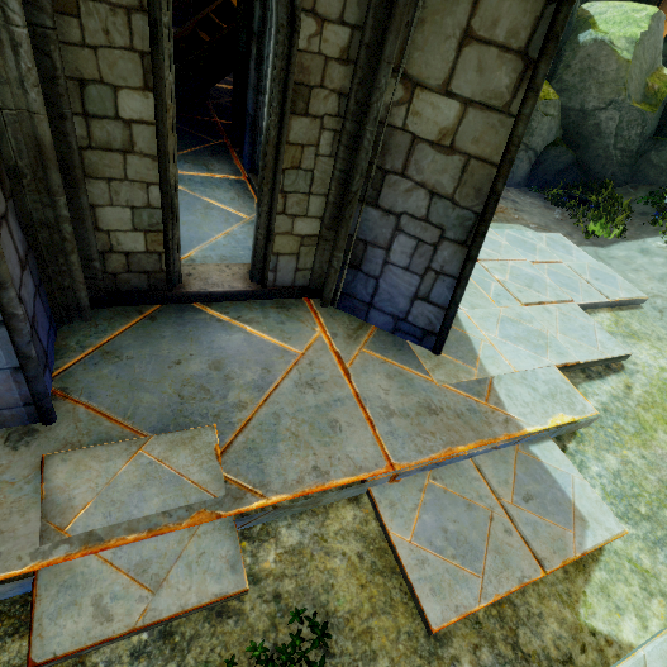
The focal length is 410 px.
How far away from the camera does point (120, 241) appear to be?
362cm

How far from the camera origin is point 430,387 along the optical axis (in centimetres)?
408

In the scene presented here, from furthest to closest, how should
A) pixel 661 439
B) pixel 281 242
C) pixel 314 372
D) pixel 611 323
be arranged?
pixel 611 323
pixel 661 439
pixel 281 242
pixel 314 372

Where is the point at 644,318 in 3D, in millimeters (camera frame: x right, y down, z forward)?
(5495, -263, 6854)

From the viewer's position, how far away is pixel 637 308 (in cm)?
709

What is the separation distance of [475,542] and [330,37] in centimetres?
403

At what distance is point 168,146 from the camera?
3.29 metres

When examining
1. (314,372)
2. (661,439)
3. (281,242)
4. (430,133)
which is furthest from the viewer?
(661,439)

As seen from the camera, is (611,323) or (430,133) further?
(611,323)

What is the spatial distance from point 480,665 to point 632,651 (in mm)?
1250

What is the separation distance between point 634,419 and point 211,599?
16.5 feet

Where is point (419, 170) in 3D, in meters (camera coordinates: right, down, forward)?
(0.76, -1.42, 3.55)

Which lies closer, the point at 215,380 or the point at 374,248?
the point at 215,380

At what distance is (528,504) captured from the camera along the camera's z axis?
3.43 m

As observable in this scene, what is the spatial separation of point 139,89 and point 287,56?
3.57ft

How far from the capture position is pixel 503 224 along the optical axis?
865cm

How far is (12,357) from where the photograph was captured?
8.60 ft

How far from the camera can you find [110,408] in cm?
317

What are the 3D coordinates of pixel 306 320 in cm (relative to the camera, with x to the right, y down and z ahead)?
(-28, -13, 445)

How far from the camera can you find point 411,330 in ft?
14.7

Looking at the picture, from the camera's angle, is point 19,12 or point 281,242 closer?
point 19,12

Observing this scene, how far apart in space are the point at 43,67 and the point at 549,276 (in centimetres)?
702

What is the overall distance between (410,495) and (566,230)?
8429mm
